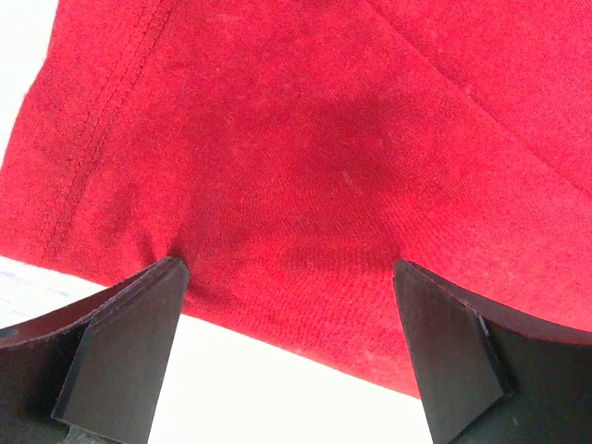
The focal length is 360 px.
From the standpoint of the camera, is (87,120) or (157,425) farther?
(157,425)

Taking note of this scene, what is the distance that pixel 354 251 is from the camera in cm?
14.4

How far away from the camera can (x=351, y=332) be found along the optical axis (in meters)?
0.149

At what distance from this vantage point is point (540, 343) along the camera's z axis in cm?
6.3

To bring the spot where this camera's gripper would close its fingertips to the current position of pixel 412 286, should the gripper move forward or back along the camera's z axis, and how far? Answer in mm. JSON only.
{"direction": "back", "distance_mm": 20}

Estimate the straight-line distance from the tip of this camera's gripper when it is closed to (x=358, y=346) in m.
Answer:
0.044

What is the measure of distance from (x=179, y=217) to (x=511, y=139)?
0.129 m

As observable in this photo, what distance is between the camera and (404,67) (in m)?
0.125

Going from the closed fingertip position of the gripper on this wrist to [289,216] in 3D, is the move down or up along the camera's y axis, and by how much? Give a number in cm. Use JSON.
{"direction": "up", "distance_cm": 2.1}

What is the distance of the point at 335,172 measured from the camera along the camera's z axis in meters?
0.135

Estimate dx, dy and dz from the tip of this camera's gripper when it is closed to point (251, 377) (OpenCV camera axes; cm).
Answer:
(-2.0, 6.0, 3.5)

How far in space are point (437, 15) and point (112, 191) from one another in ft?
0.416

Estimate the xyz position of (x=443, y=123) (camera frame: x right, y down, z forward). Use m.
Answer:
(0.053, -0.037, 0.132)

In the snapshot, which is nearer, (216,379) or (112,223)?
(112,223)

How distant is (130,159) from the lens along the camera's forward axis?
0.127 meters

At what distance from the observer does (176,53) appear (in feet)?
0.385

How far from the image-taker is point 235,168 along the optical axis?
13.4 centimetres

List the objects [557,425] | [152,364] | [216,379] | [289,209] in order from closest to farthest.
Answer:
[557,425]
[152,364]
[289,209]
[216,379]

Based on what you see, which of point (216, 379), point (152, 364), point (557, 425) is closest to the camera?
point (557, 425)

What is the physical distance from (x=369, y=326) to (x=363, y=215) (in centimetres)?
4.7

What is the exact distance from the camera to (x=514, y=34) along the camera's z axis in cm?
12.3

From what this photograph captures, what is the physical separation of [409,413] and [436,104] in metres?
0.168

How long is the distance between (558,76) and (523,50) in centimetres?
1.7

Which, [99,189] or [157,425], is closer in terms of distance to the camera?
[99,189]

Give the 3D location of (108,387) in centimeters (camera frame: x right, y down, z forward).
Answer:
(-4.6, 4.0, 8.8)

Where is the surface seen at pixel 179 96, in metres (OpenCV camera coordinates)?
(-0.040, -0.043, 0.123)

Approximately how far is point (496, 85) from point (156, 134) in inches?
4.82
